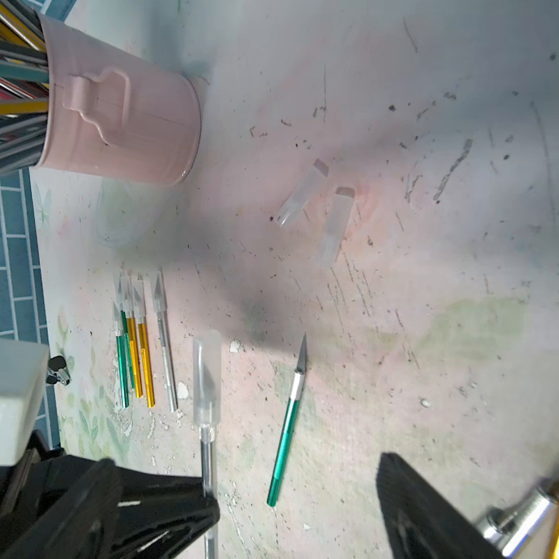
side offset from the jaws to the green-handled knife at pixel [303, 354]: 4.3 cm to the right
fingers to the green-handled knife at pixel [303, 354] forward along the gripper's axis: 11.7 cm
